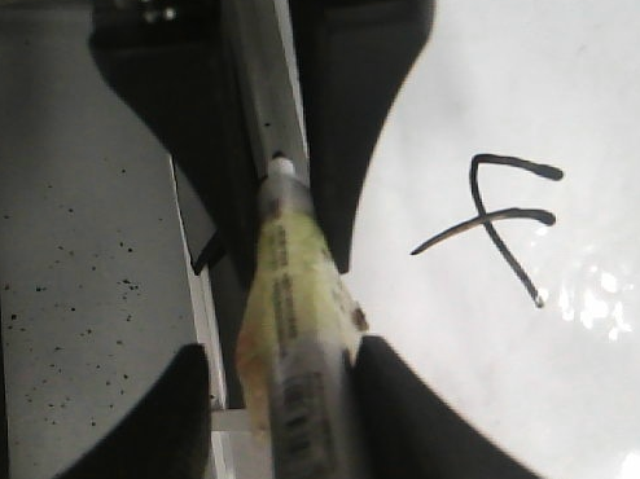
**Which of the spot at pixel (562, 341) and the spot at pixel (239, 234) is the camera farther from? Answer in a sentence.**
Measured from the camera, the farther of the spot at pixel (562, 341) and the spot at pixel (239, 234) is the spot at pixel (562, 341).

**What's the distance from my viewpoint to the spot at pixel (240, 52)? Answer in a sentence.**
The spot at pixel (240, 52) is at a depth of 31.5cm.

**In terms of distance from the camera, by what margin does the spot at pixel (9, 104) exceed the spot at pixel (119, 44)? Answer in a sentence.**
The spot at pixel (9, 104) sits deeper in the scene than the spot at pixel (119, 44), by 98.3cm.

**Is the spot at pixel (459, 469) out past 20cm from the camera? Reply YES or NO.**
NO

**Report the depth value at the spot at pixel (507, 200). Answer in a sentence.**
The spot at pixel (507, 200) appears at a camera distance of 25.0cm.

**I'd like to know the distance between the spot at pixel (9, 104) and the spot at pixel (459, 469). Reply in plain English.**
Straight-line distance, the spot at pixel (9, 104) to the spot at pixel (459, 469): 118.3cm.

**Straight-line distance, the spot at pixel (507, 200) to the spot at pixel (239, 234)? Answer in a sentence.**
Measured point to point, the spot at pixel (507, 200) and the spot at pixel (239, 234) are 14.3cm apart.

